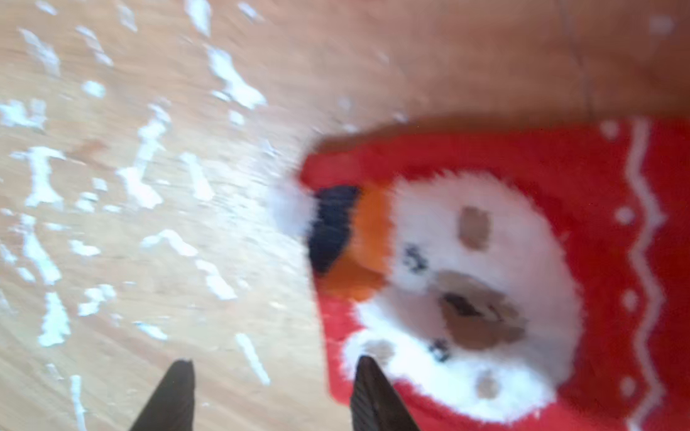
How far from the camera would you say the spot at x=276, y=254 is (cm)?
~13.1 centimetres
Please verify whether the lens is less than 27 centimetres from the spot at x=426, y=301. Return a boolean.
true
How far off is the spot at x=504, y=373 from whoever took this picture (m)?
~0.121 metres
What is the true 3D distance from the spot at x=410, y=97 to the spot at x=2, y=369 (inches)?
~10.7 inches
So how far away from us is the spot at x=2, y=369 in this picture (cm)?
~23.1 centimetres
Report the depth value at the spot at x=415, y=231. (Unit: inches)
~4.4 inches
